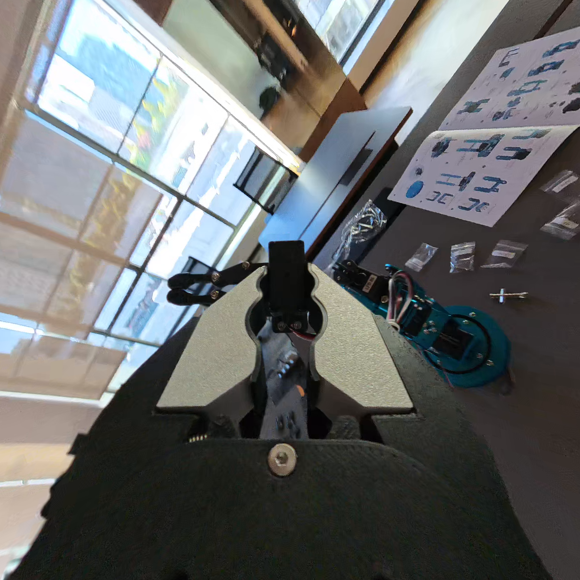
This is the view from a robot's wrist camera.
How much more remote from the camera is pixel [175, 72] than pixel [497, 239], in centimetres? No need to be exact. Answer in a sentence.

The depth of pixel [175, 72] minus the depth of pixel [497, 239] comes out to 216 centimeters.

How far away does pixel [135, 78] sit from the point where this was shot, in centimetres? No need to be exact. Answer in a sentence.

The distance between the lens and pixel [135, 78] is 251 centimeters.

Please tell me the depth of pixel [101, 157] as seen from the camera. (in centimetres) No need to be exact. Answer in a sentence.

The distance between the lens and pixel [101, 157] is 271 centimeters.

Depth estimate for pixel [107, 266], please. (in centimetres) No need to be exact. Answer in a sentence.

Along the camera's viewing axis, pixel [107, 266] is 328 centimeters out.

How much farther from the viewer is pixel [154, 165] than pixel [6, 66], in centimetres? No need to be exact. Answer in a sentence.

The additional distance from the camera to pixel [154, 165], beyond pixel [6, 66], is 94 centimeters.

